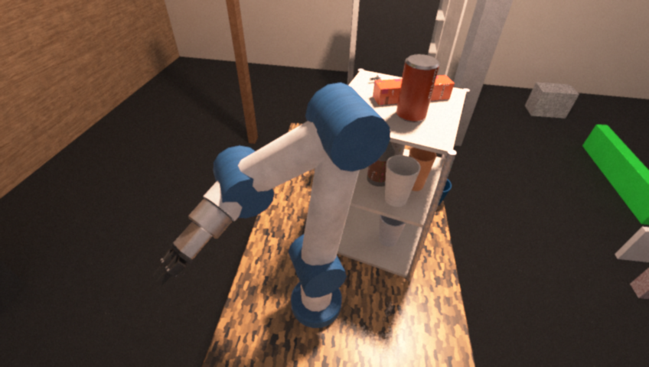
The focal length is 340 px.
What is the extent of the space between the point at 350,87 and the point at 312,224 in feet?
0.848

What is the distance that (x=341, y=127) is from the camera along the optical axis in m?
0.466

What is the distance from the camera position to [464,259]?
1.987 meters

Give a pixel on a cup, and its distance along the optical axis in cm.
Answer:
[399,183], 76.6 cm

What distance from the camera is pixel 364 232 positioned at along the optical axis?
1.045 metres

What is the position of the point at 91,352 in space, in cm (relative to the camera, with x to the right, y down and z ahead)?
(-108.4, 78.5, 156.7)

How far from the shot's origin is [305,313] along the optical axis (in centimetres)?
82.1

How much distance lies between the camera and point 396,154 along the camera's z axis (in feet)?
3.034

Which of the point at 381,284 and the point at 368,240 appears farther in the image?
the point at 368,240

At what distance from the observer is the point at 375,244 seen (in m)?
1.011

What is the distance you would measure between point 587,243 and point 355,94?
7.509 feet

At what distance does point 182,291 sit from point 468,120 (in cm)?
234.7

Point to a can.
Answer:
(417,87)

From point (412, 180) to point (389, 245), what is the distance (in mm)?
301

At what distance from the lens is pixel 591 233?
2153 mm

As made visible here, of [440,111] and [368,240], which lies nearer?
[440,111]

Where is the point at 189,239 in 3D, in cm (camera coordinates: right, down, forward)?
(-23.6, 9.8, 58.8)

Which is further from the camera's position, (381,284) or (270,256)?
(270,256)

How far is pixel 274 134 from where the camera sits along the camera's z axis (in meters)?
2.907
